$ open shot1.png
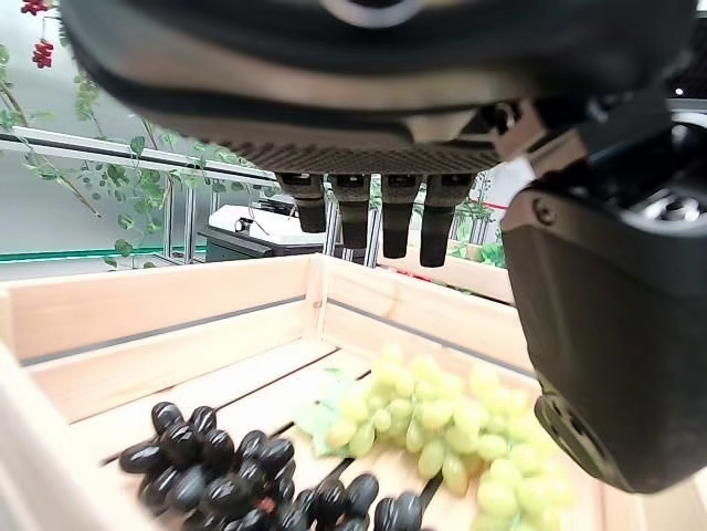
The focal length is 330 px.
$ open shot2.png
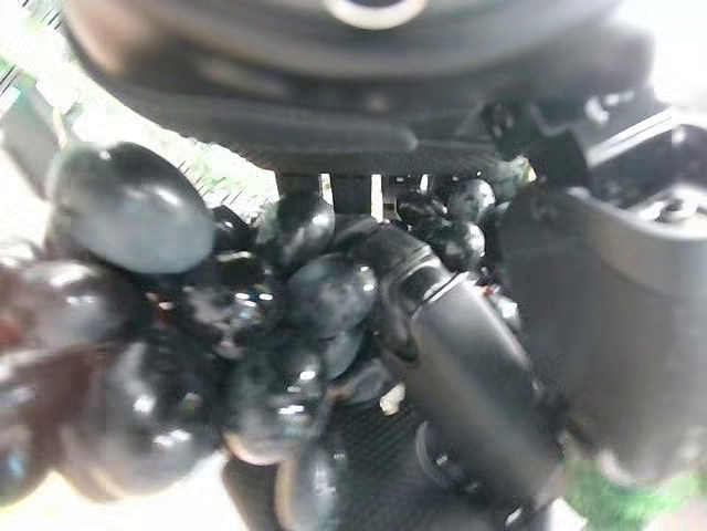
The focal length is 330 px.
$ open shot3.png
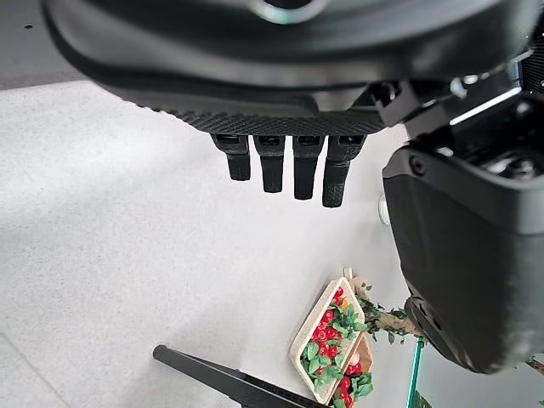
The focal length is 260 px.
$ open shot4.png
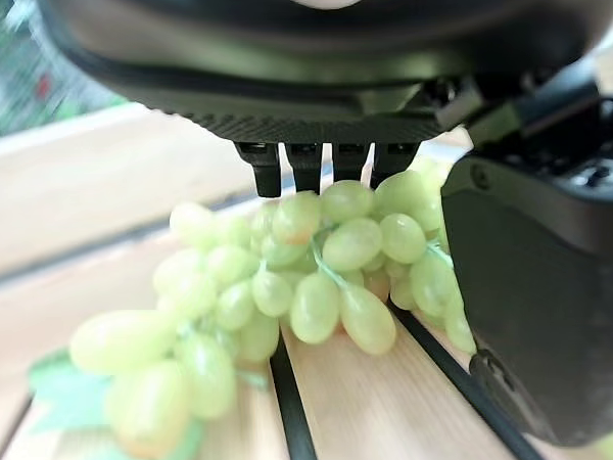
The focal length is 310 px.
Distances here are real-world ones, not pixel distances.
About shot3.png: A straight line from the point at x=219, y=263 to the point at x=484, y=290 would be 78.3 cm long.
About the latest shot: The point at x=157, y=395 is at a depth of 11.2 cm.
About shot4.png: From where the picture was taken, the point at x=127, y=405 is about 11.0 cm away.
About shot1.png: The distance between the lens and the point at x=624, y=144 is 5.7 cm.
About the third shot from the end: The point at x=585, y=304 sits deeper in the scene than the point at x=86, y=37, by 2.3 cm.
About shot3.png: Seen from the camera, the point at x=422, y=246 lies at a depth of 8.0 cm.
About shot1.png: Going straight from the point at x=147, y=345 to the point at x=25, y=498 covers 18.5 cm.
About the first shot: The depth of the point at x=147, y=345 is 32.3 cm.
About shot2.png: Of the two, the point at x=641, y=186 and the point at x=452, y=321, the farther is the point at x=452, y=321.
